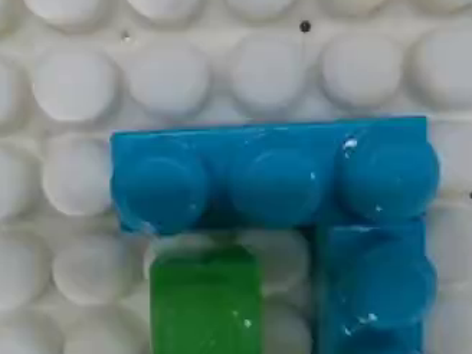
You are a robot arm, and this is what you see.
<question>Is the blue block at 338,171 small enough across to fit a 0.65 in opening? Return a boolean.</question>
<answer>False</answer>
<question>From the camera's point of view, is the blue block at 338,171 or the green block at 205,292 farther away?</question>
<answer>That would be the blue block.</answer>
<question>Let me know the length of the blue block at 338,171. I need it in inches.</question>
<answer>Estimated 3.5 in.</answer>
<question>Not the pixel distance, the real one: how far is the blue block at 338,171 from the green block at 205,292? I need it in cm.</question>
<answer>The distance is about 5.5 cm.</answer>
